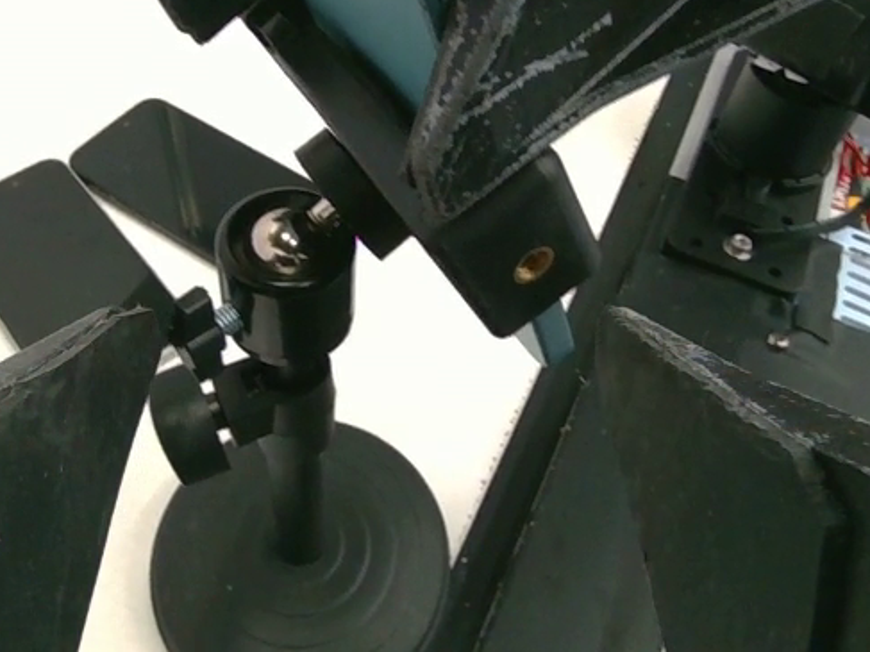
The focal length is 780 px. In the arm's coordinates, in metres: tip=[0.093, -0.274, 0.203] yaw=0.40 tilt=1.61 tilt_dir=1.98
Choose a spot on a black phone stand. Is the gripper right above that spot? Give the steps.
Black phone stand: at (301, 558)
Going straight down, the gripper lands at: (356, 614)
Gap right in the picture ≈ -0.021 m
Gap up in the picture ≈ 0.017 m
Picture right, in the arm's axes = (cos(yaw), sin(yaw)) = (cos(0.40), sin(0.40)) = (0.921, 0.389)
Picture up, in the arm's axes = (-sin(yaw), cos(yaw)) = (-0.389, 0.921)
Move = gap right · picture right + gap up · picture up = -0.021 · (0.921, 0.389) + 0.017 · (-0.389, 0.921) = (-0.026, 0.007) m
Target = tip + move = (0.093, -0.274) + (-0.026, 0.007) = (0.067, -0.267) m
Length of the move = √((-0.026)² + 0.007²) = 0.027 m
Lined up (within 0.02 m)? 0.027 ≥ 0.02, so no
